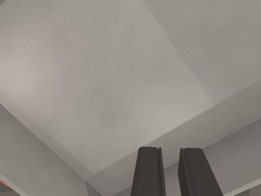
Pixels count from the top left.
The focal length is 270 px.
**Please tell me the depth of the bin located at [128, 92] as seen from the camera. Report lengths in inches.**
10.0

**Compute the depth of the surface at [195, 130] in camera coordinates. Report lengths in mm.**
274

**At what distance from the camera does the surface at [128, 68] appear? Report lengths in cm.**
24.3

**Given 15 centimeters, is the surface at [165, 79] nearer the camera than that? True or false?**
False.

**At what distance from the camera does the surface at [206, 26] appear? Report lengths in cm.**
22.3

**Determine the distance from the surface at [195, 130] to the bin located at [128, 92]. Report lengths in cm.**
8.2

